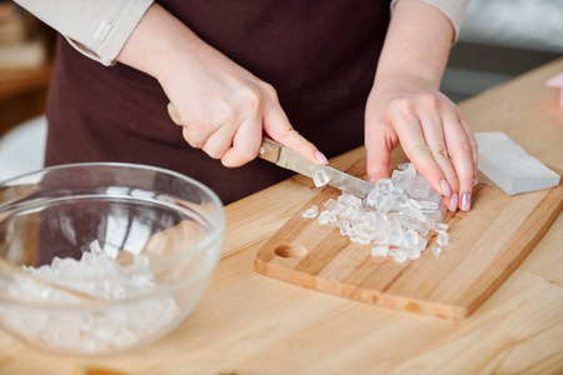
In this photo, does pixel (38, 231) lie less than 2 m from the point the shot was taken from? Yes.
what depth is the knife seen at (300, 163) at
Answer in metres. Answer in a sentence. The distance between the lens and the knife seen at (300, 163) is 0.947 m.
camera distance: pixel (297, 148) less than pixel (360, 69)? Yes.
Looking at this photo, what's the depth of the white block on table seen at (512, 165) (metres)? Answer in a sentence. Relative to the camera, the white block on table seen at (512, 165) sits at a depth of 0.991 m.
